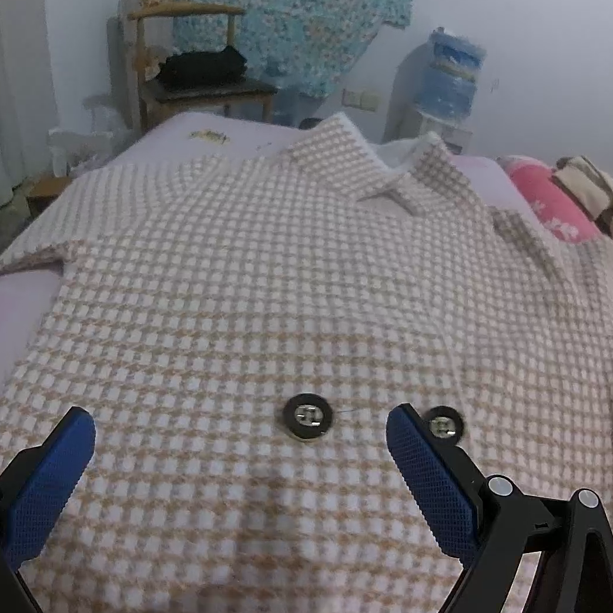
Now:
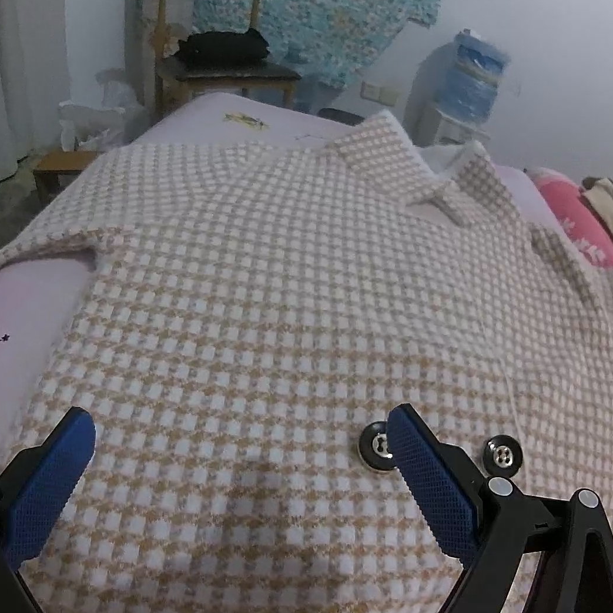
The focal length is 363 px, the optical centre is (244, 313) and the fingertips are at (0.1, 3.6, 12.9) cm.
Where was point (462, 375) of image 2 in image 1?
[396, 350]
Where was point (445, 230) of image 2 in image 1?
[395, 219]
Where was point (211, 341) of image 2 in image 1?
[154, 329]
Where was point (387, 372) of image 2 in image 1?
[317, 350]
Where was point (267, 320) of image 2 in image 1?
[205, 310]
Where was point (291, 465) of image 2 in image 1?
[216, 432]
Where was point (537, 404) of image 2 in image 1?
[489, 377]
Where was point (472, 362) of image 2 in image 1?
[408, 337]
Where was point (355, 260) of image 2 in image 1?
[296, 253]
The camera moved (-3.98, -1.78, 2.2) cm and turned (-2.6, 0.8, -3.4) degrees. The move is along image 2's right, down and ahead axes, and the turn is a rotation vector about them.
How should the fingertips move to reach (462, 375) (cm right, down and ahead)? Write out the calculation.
In image 1: (396, 350)
Lens distortion: too large to triangulate
Depth by eye ≈ 17.7 cm
Right of the camera ≈ 12.4 cm
Down from the camera ≈ 3.6 cm
From the fingertips = (right, down, depth) - fingertips = (12.4, 3.6, 17.7) - (0.1, 3.6, 12.9) = (12.3, 0.0, 4.8) cm
Between the fingers? no
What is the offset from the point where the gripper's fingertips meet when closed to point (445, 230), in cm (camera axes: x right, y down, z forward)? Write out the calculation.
In image 1: (395, 219)
Lens distortion: too large to triangulate
Depth by eye ≈ 28.4 cm
Right of the camera ≈ 18.1 cm
Down from the camera ≈ -7.5 cm
From the fingertips = (right, down, depth) - fingertips = (18.1, -7.5, 28.4) - (0.1, 3.6, 12.9) = (18.0, -11.1, 15.5) cm
Between the fingers? no
